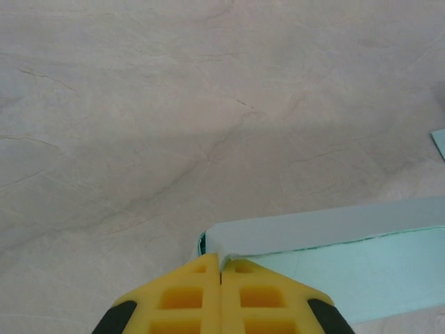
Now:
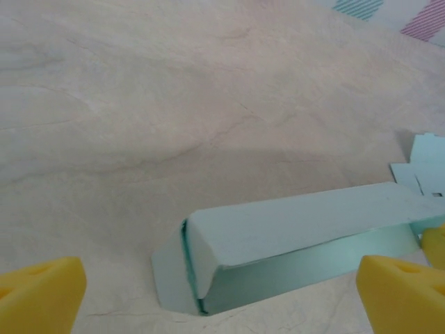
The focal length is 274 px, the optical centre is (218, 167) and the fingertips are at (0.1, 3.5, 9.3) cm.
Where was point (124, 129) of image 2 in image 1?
[104, 167]
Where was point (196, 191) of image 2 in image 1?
[199, 222]
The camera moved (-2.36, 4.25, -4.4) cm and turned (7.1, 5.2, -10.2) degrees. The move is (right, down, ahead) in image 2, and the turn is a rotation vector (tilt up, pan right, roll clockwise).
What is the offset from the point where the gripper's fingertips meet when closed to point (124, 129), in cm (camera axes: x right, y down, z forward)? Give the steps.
Same point in image 1: (104, 167)
Lens distortion: small
With the camera's turn undone = (104, 167) rotated by (-7.1, -5.2, 10.2) degrees = (72, 178)
Parallax in x = 72 − 124 = -52 px
Pixels from centre = 72 − 218 = -146 px
Depth = (focal length × move right − pixels from centre × move ahead) ÷ parallax = (274 × (-2.36) − (-146) × (-4.4)) ÷ (-52) = (-646.64 − 642.4) ÷ (-52) = -1289.04 ÷ (-52) = 24.8 cm
Right of the camera = (x − centre x) × depth ÷ focal length = (124 − 218) × 24.8 ÷ 274 = -8.5 cm
Down from the camera = (y − centre y) × depth ÷ focal length = (129 − 167) × 24.8 ÷ 274 = -3.4 cm
Offset = (right, down, depth) − fingertips = (-8.5, -3.4, 24.8) − (0.1, 3.5, 9.3) = (-8.6, -6.9, 15.5) cm
If I closed now, would that point be between the fingertips? no
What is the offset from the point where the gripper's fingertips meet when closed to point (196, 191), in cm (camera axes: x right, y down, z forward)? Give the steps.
Same point in image 1: (199, 222)
Lens distortion: small
With the camera's turn undone = (199, 222) rotated by (-7.1, -5.2, 10.2) degrees = (160, 252)
Parallax in y = 252 − 191 = 61 px
Pixels from centre = 252 − 167 = 85 px
Depth = (focal length × move down − pixels from centre × move ahead) ÷ parallax = (274 × 4.25 − 85 × (-4.4)) ÷ 61 = (1164.5 − (-374)) ÷ 61 = 1538.5 ÷ 61 = 25.2 cm
Right of the camera = (x − centre x) × depth ÷ focal length = (196 − 218) × 25.2 ÷ 274 = -2.0 cm
Down from the camera = (y − centre y) × depth ÷ focal length = (191 − 167) × 25.2 ÷ 274 = 2.2 cm
Offset = (right, down, depth) − fingertips = (-2.0, 2.2, 25.2) − (0.1, 3.5, 9.3) = (-2.1, -1.3, 15.9) cm
If I closed now, would that point be between the fingertips? no
